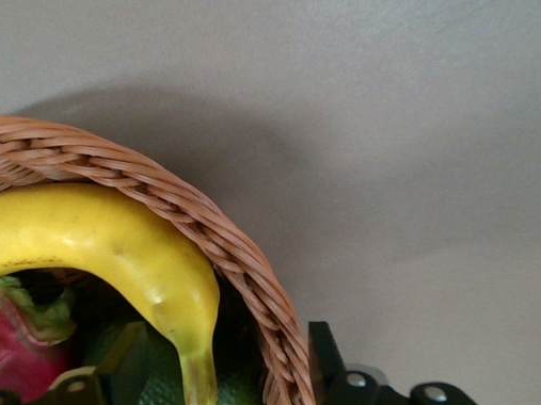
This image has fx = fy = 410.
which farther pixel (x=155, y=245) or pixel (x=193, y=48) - pixel (x=193, y=48)
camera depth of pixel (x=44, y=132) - 144 millimeters
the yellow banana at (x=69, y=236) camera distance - 164 millimeters
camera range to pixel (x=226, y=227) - 151 millimeters
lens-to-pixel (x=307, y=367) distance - 164 millimeters
